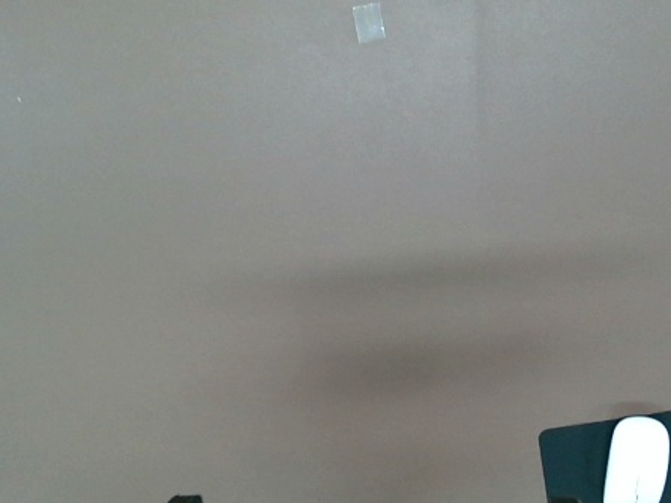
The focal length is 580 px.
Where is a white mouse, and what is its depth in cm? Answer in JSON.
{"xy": [637, 472], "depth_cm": 57.9}
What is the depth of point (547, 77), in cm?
50.6
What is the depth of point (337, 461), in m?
0.61
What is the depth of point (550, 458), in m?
0.60
